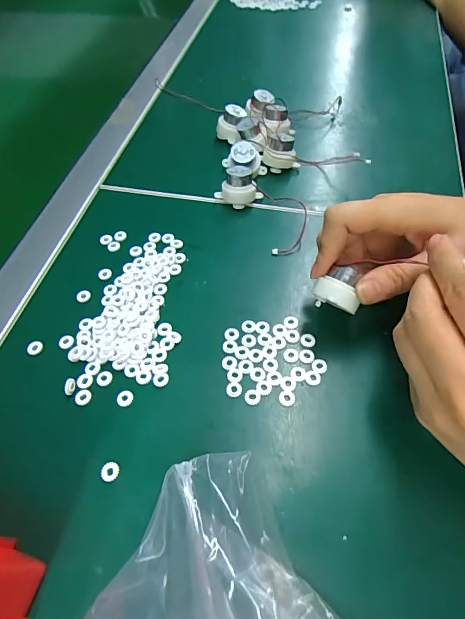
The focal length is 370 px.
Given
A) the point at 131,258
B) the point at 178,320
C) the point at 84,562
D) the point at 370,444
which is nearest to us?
the point at 84,562

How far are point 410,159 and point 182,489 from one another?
0.378 m

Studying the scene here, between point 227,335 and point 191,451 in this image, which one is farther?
point 227,335

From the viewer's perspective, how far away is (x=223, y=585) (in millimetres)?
142

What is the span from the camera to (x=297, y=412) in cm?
24.4

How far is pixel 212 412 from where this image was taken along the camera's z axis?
0.243m

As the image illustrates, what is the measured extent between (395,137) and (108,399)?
0.386 meters

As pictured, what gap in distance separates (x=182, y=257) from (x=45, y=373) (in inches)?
5.42

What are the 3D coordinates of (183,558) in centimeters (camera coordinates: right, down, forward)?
(-1.9, 9.7, 14.4)

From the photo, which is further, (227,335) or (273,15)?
(273,15)

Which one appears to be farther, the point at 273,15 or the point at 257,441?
the point at 273,15

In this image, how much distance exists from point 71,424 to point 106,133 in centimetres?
32.8

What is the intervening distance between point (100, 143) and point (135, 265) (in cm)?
18.9

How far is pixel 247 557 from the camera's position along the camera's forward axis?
0.180 metres

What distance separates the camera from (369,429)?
0.255 m

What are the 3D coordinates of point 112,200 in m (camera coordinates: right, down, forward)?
(-0.117, -0.107, 0.363)

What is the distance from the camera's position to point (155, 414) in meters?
0.244

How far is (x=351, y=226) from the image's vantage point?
0.229 meters

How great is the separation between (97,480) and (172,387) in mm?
71

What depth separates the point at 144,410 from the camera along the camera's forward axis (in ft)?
0.808

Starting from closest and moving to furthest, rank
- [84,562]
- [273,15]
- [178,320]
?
[84,562] < [178,320] < [273,15]

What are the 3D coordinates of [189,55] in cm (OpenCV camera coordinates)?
(-5.8, -34.0, 49.6)

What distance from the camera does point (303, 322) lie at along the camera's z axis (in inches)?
10.90
